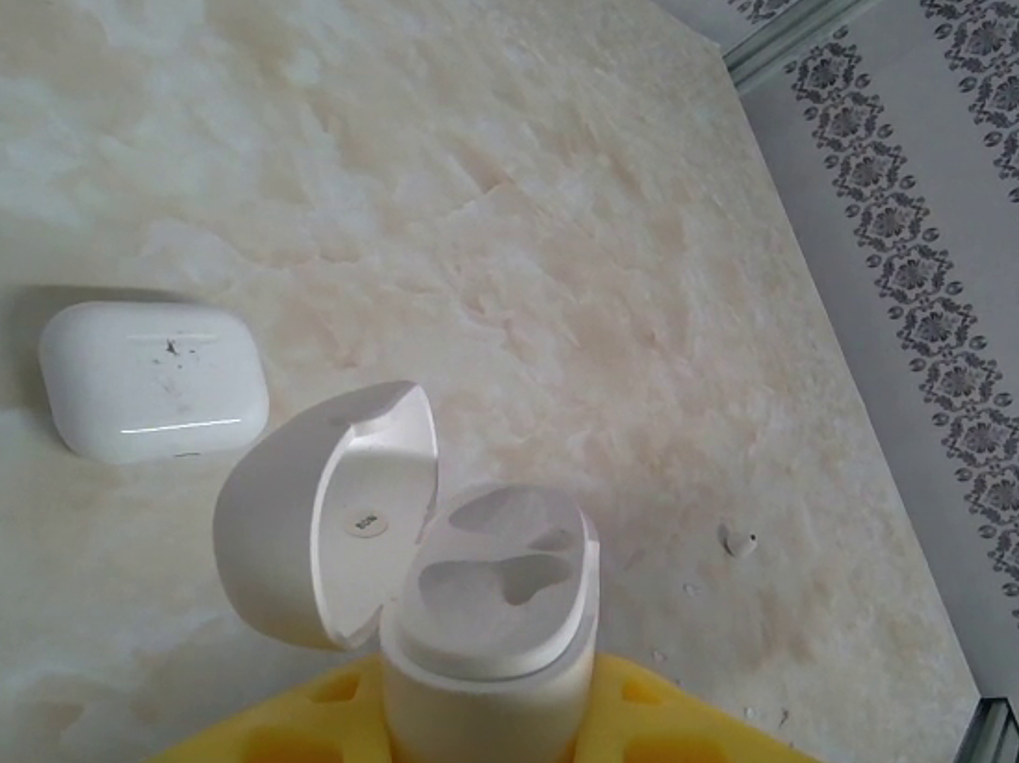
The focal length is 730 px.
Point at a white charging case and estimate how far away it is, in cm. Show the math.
Location: (147, 379)
Edge pixels: (47, 390), (261, 362)
Span in pixels = √((261 - 47)² + (390 - 362)²) = 216 px
Actual span ≈ 5.8 cm
Depth = focal length · actual span / span in pixels = 730 · 5.8 / 216 = 19.6 cm
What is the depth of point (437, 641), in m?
0.065
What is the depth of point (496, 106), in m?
0.408
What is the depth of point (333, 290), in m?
0.277
